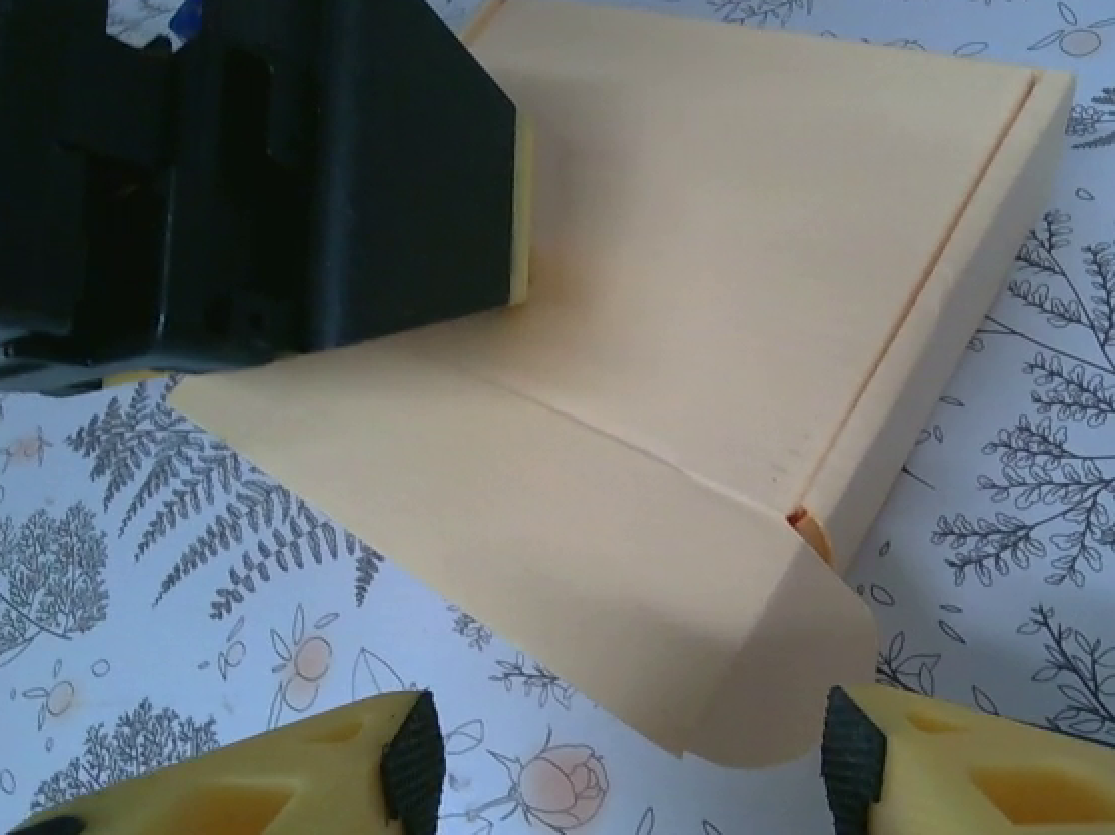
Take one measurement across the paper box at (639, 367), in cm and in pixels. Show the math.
Physical span ≈ 13.8 cm
Opposite edges: (468, 612), (866, 45)
Span in the image = √((866 − 468)² + (612 − 45)²) = 693 px
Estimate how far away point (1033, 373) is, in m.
0.16
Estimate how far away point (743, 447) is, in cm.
13.5
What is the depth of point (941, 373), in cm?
15.4
